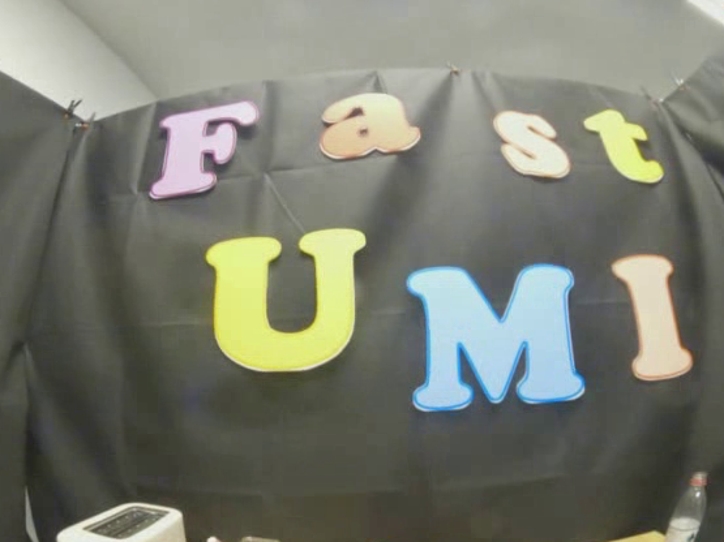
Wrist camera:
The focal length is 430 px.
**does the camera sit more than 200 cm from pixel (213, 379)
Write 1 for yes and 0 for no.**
0

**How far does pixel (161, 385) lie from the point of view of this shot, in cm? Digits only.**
79.6

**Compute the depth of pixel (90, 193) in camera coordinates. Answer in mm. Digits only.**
1010

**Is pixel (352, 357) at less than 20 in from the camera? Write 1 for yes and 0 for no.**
0

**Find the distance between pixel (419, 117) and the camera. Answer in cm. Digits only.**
106.2

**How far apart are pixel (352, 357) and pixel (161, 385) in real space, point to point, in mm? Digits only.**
426

